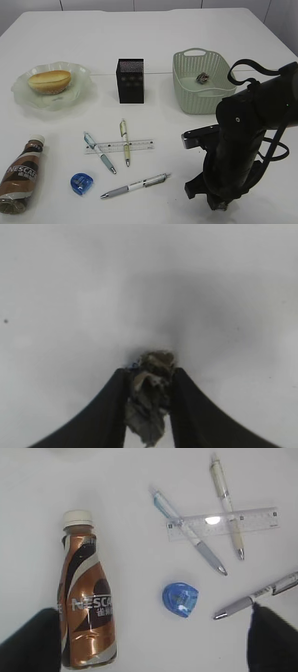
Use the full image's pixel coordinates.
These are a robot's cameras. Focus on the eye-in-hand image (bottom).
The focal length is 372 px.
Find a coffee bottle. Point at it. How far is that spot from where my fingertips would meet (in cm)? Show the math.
Where the fingertips would meet: pixel (155, 633), depth: about 12.0 cm
Coffee bottle: pixel (86, 594), depth: about 37.7 cm
Ahead = object depth - fingertip depth = 37.7 - 12.0 = 25.7 cm
Right of the fingertips: about -6.6 cm
Down from the fingertips: about 2.8 cm
Distance = sqrt(ahead^2 + right^2 + down^2) = sqrt(25.7^2 + (-6.6)^2 + 2.8^2) = 26.7 cm
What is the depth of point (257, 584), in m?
0.488
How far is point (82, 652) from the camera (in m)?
0.367
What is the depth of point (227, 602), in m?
0.473
